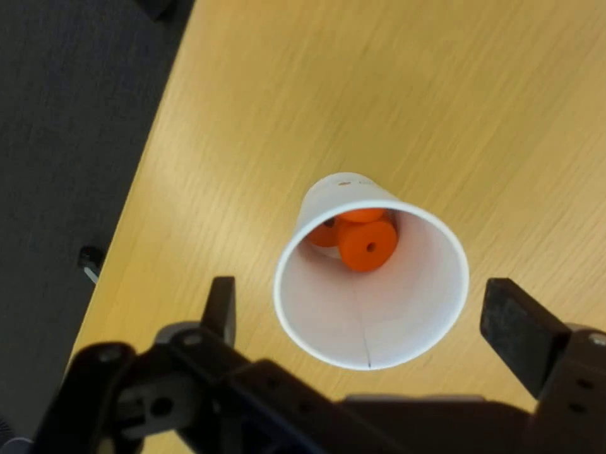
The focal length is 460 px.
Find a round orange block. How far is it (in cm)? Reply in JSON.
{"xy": [368, 240], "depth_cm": 29.7}
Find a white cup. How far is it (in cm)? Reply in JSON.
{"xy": [365, 319], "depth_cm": 25.3}
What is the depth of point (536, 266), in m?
0.324
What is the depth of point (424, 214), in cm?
19.6
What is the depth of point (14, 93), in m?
1.066
